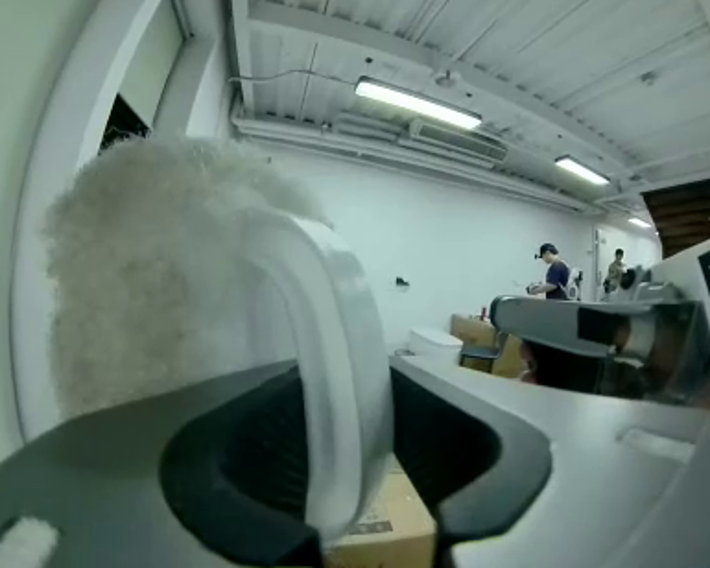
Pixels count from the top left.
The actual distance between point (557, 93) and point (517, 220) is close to 2.47 m.
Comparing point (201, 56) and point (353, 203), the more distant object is point (353, 203).
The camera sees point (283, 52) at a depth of 1.81 m.
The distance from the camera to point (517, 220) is 4.09 m.
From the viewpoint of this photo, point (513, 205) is 4.05 m away.
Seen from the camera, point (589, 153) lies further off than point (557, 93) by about 0.92 m.
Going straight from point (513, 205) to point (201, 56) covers 4.57 m.
